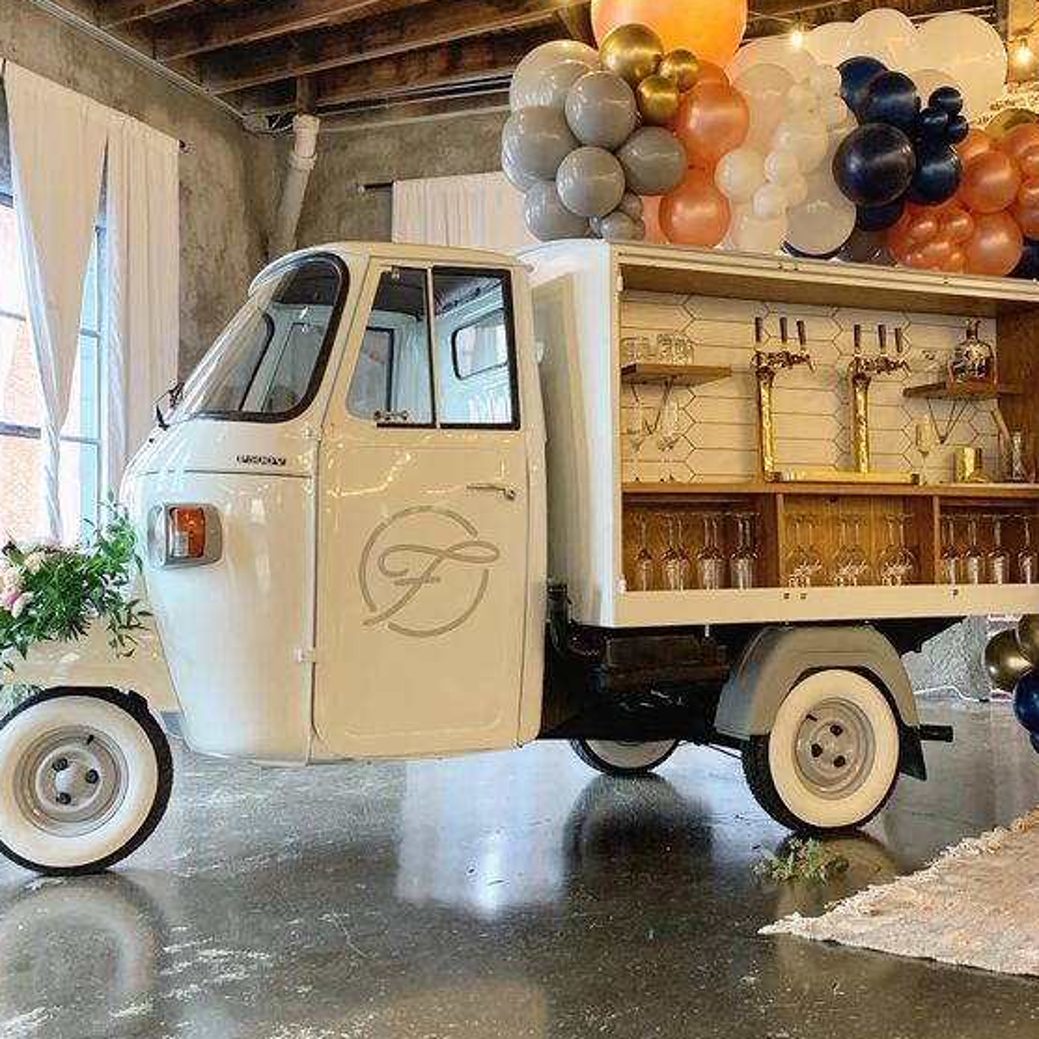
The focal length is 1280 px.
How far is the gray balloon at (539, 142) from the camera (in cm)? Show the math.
Endpoints: (530, 106), (530, 185)
True size ≈ 24.9 cm
Size in pixels = 185 - 106 = 79 px
Depth = focal length × true size / size in pixels = 1280 × 24.9 / 79 = 403.4 cm
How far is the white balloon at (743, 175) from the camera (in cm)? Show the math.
Endpoints: (739, 147), (739, 203)
True size ≈ 18.0 cm
Size in pixels = 203 - 147 = 56 px
Depth = focal length × true size / size in pixels = 1280 × 18.0 / 56 = 411.4 cm
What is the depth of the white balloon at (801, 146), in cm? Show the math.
Endpoints: (777, 126), (824, 158)
True size ≈ 18.6 cm
Size in pixels = √((824 - 777)² + (158 - 126)²) = 57 px
Depth = focal length × true size / size in pixels = 1280 × 18.6 / 57 = 417.7 cm
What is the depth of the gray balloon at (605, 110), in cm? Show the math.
Endpoints: (602, 70), (602, 149)
True size ≈ 24.3 cm
Size in pixels = 149 - 70 = 79 px
Depth = focal length × true size / size in pixels = 1280 × 24.3 / 79 = 393.7 cm
